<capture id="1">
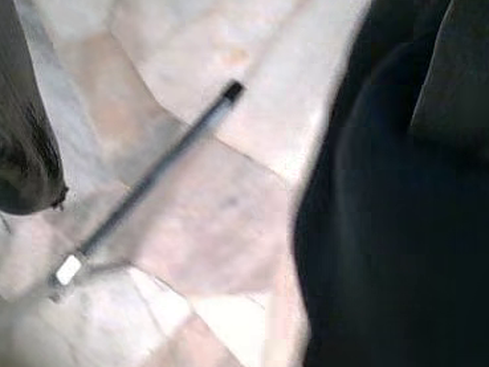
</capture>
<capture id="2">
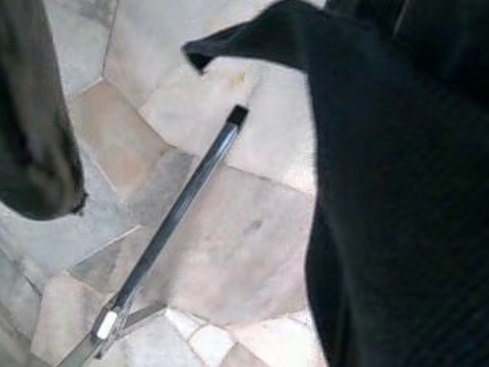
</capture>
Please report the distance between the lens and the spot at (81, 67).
80 cm
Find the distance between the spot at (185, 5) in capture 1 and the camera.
76 cm
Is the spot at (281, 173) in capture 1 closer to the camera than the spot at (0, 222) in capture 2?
yes
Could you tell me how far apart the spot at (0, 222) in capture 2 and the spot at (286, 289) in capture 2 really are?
55 cm
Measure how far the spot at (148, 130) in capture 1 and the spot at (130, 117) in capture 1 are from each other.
4 cm
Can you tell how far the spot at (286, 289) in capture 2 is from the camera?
85 cm
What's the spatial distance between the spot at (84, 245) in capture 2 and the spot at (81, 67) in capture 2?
31 cm
